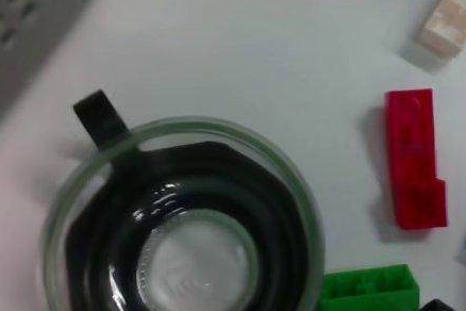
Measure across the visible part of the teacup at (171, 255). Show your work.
Actual size ≈ 9.1 cm
Edge pixels: (46, 226), (319, 290)
Size in pixels = sqrt((319 - 46)^2 + (290 - 226)^2) = 280 px
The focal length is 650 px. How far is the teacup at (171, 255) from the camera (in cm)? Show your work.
Distance = focal length * actual size / size in pixels = 650 * 9.1 / 280 = 21.1 cm
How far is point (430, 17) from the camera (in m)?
0.238
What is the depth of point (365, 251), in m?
0.223
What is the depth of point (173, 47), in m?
0.243
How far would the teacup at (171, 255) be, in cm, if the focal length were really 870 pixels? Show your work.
Distance = focal length * actual size / size in pixels = 870 * 9.1 / 280 = 28.3 cm
